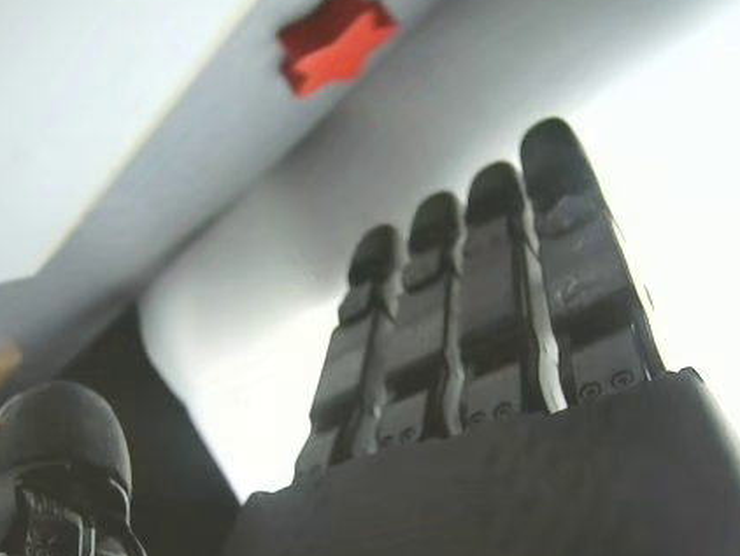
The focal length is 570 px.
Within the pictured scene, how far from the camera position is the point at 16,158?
0.221m

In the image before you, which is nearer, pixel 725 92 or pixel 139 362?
pixel 725 92

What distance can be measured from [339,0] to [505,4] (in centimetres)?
11.1

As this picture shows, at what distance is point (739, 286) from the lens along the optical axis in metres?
0.312

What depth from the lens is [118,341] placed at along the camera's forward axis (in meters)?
0.584

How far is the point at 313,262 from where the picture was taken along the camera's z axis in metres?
0.420

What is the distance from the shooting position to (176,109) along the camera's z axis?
26.8 cm

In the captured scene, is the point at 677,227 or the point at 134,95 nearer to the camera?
the point at 134,95

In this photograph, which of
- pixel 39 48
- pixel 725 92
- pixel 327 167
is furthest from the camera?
pixel 327 167

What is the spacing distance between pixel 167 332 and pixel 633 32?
390 millimetres

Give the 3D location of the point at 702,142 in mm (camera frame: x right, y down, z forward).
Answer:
(169, -68, 304)

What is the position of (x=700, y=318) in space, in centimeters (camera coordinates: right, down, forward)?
(18.6, 2.3, 32.4)

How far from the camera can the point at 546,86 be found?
32.6 centimetres

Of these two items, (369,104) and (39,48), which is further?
(369,104)

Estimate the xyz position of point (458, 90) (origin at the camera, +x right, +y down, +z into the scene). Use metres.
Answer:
(0.051, -0.107, 0.350)

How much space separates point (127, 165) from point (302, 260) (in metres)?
0.159

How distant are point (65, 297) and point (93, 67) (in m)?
0.260

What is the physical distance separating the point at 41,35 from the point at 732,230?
317 mm

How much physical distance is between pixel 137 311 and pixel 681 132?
17.95 inches

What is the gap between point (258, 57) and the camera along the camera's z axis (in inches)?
10.77

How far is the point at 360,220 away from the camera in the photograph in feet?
1.306

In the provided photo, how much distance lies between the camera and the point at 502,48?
333 mm

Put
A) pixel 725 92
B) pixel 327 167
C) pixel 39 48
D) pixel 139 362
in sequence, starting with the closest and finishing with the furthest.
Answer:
pixel 39 48 → pixel 725 92 → pixel 327 167 → pixel 139 362
